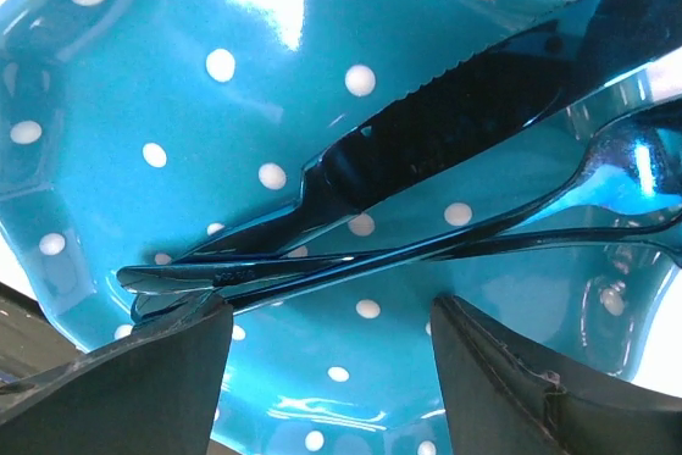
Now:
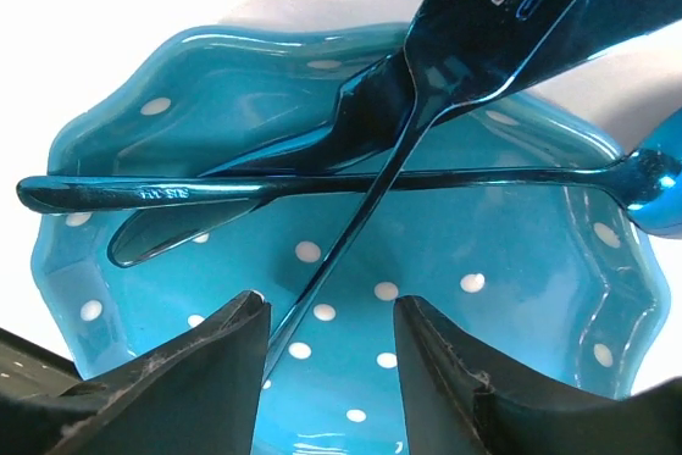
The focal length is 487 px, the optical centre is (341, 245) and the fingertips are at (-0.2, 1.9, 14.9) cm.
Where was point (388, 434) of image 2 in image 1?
[371, 397]
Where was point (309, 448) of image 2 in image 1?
[286, 409]
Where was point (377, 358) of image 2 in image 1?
[357, 306]
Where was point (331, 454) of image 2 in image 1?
[311, 417]
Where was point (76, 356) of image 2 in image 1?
[40, 297]
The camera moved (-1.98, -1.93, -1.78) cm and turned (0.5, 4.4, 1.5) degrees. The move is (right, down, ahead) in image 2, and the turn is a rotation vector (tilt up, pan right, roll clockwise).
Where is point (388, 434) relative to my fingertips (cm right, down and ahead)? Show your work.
Same point in image 1: (371, 397)
Lens distortion: small
With the camera's turn undone = (371, 397) rotated by (-0.5, -4.4, -1.5) degrees = (338, 401)
Shift in x = 338 − 388 = -50 px
Pixels from centre = 338 − 341 = -3 px
Depth = (focal length × move right − pixels from centre × move ahead) ÷ shift = (487 × (-1.98) − (-3) × (-1.78)) ÷ (-50) = (-964.26 − 5.34) ÷ (-50) = -969.6 ÷ (-50) = 19.4 cm
Right of the camera = (x − centre x) × depth ÷ focal length = (388 − 341) × 19.4 ÷ 487 = 1.9 cm
Down from the camera = (y − centre y) × depth ÷ focal length = (434 − 245) × 19.4 ÷ 487 = 7.5 cm
Offset = (right, down, depth) − fingertips = (1.9, 7.5, 19.4) − (-0.2, 1.9, 14.9) = (2.1, 5.6, 4.5) cm
Between the fingers? no
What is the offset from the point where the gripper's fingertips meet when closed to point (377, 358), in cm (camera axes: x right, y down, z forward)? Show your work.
Same point in image 1: (357, 306)
Lens distortion: small
With the camera's turn undone = (357, 306) rotated by (-0.5, -4.4, -1.5) degrees = (321, 310)
Shift in x = 321 − 377 = -56 px
Pixels from centre = 321 − 341 = -20 px
Depth = (focal length × move right − pixels from centre × move ahead) ÷ shift = (487 × (-1.98) − (-20) × (-1.78)) ÷ (-56) = (-964.26 − 35.6) ÷ (-56) = -999.86 ÷ (-56) = 17.9 cm
Right of the camera = (x − centre x) × depth ÷ focal length = (377 − 341) × 17.9 ÷ 487 = 1.3 cm
Down from the camera = (y − centre y) × depth ÷ focal length = (358 − 245) × 17.9 ÷ 487 = 4.2 cm
Offset = (right, down, depth) − fingertips = (1.3, 4.2, 17.9) − (-0.2, 1.9, 14.9) = (1.5, 2.3, 3.0) cm
Between the fingers? no
